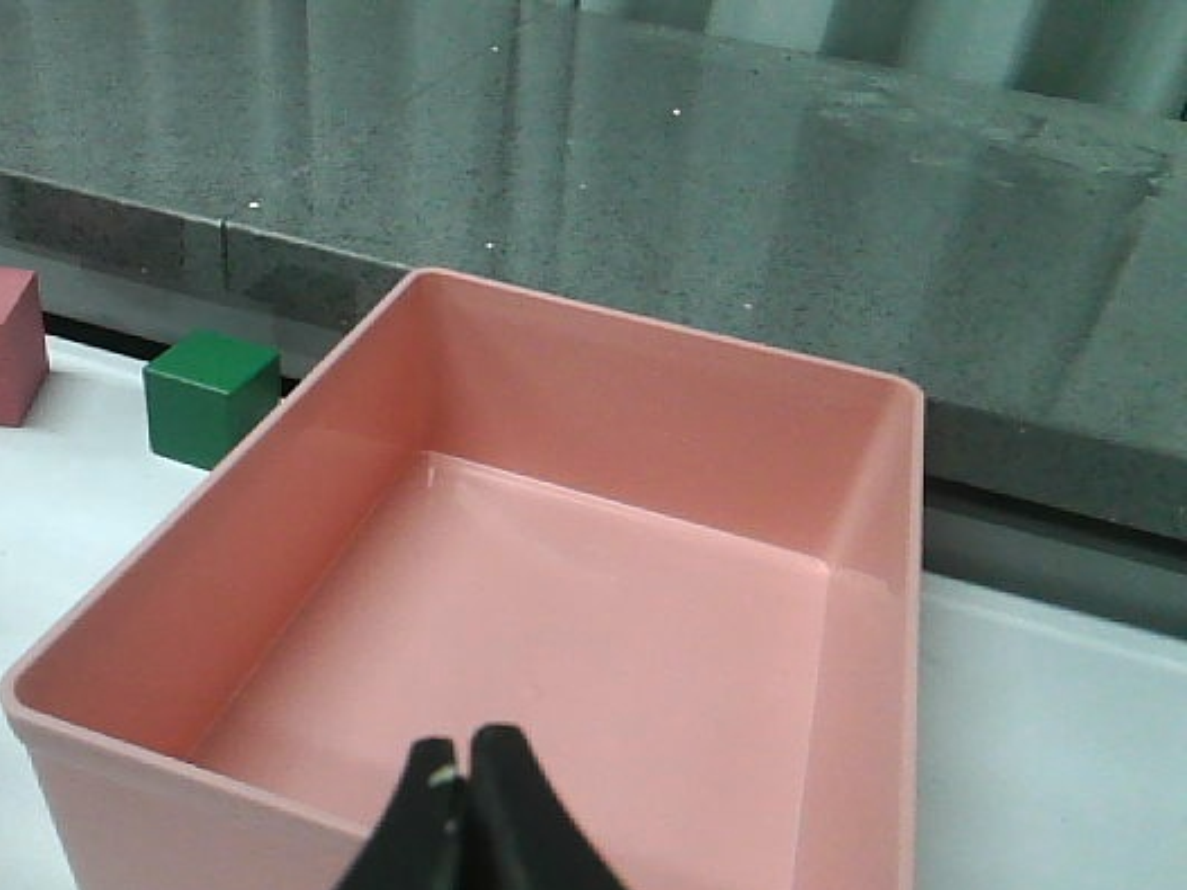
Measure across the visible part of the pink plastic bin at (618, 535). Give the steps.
True size ≈ 24.7 cm
Edge pixels: (96, 587), (913, 704)
Apparent size = √((913 - 96)² + (704 - 587)²) = 825 px
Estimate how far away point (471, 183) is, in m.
0.647
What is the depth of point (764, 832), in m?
0.408
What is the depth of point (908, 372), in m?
0.518
